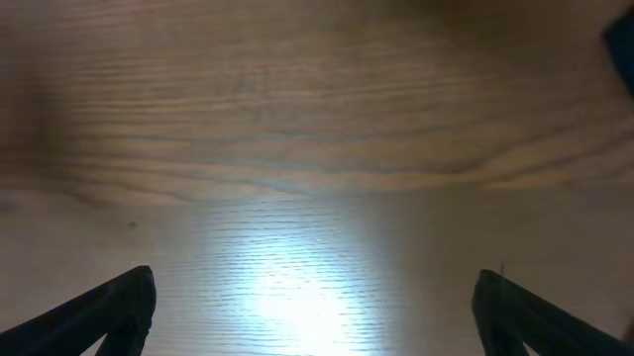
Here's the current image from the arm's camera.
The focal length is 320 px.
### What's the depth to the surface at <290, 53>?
Close to 253 millimeters.

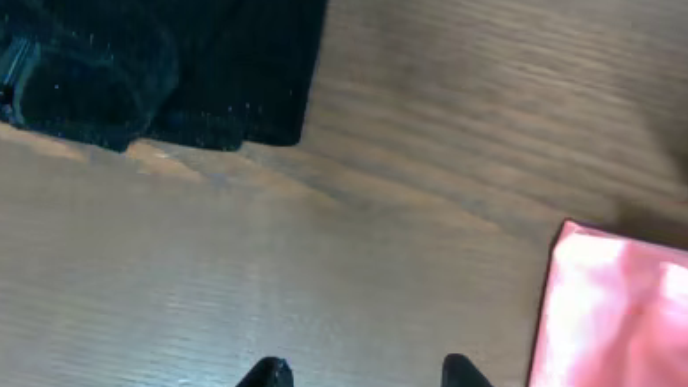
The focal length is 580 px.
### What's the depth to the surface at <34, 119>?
Close to 262 millimeters.

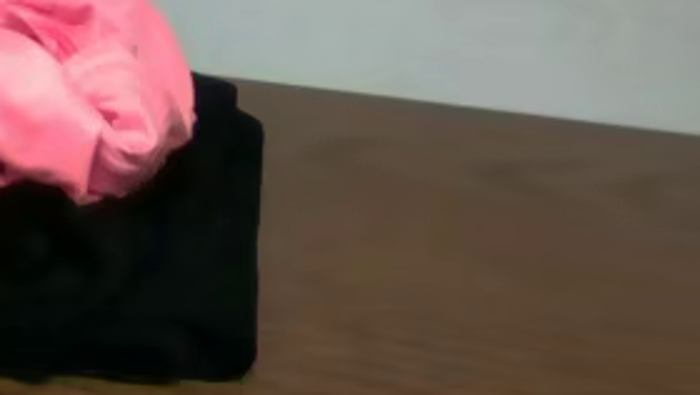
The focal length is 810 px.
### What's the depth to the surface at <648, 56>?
Close to 641 millimeters.

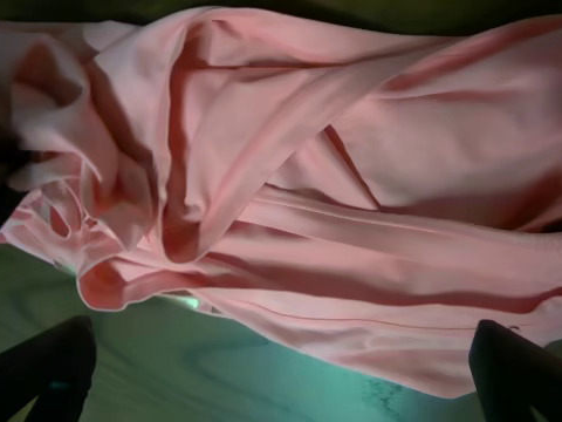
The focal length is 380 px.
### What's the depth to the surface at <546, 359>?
Close to 72 millimeters.

